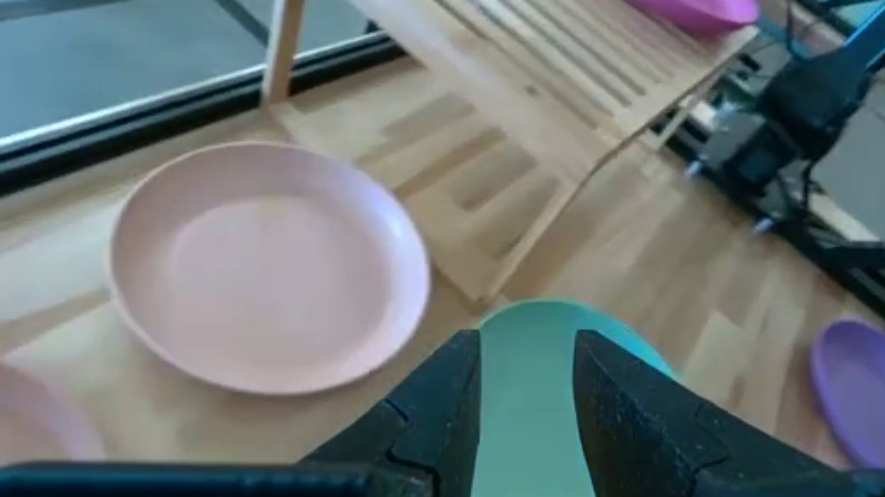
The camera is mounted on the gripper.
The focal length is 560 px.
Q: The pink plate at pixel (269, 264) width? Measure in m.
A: Around 0.19 m.
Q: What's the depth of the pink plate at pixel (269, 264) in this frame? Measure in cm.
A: Around 38 cm.
